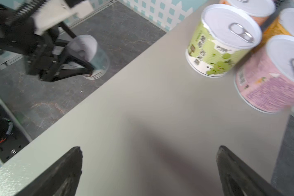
[request] Is the target, the green can at (217, 45), left or right of where the fingers are?
[reply] right
[request] how far is the green can at (217, 45) in front of gripper along the direction its pointing
Measure in cm. Number only.
[reply] 9.8
[request] Where does the green can at (217, 45) lie vertically with respect to the gripper's line of approach, according to the wrist camera? Measure in cm. Number only. Positive means up.
[reply] +4.6
